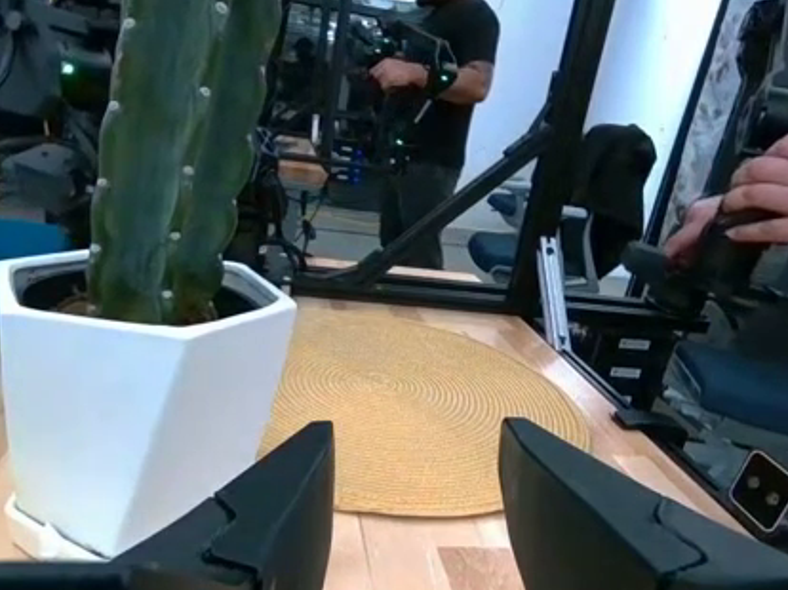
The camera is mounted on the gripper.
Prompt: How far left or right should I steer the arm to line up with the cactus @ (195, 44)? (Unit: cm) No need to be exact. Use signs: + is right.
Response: -8

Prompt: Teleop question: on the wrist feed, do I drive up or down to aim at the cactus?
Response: up

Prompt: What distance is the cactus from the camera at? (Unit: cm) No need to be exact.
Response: 24

